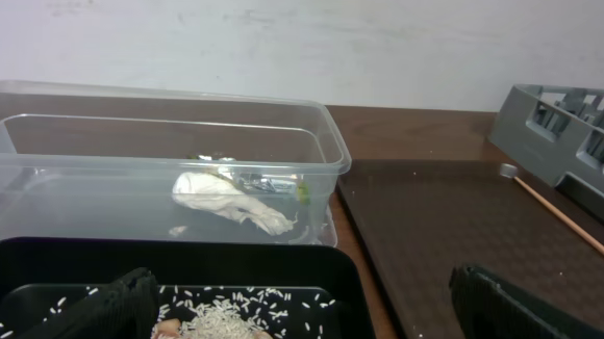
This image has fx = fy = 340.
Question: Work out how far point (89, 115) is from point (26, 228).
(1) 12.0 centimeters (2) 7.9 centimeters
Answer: (1)

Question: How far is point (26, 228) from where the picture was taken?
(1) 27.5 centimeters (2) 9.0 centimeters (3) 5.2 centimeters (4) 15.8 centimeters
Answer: (1)

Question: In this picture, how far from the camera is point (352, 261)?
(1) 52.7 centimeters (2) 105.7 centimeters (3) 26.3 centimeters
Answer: (3)

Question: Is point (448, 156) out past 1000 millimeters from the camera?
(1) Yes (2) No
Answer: (2)

